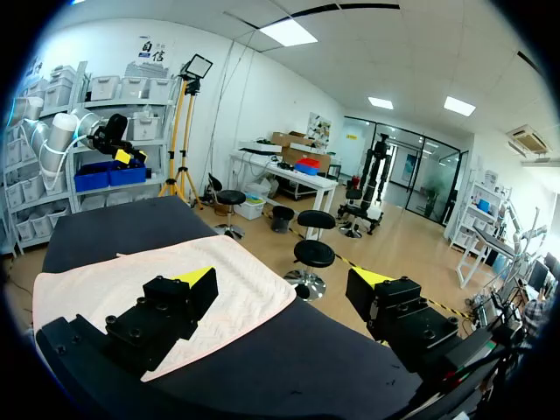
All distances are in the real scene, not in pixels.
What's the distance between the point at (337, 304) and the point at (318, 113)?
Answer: The 3D distance between the point at (337, 304) and the point at (318, 113) comes to 4.4 m.
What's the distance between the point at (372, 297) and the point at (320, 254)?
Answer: The 3D distance between the point at (372, 297) and the point at (320, 254) comes to 1.3 m.
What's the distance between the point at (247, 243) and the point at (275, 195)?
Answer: The 3D distance between the point at (247, 243) and the point at (275, 195) comes to 1.7 m.
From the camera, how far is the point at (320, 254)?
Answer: The camera sees the point at (320, 254) at a depth of 1.3 m.
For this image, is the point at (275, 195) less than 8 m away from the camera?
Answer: Yes
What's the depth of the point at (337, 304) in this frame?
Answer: The point at (337, 304) lies at roughly 1.3 m from the camera.
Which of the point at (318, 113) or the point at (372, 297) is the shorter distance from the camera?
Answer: Between the point at (372, 297) and the point at (318, 113), the nearer to the camera turns out to be the point at (372, 297).
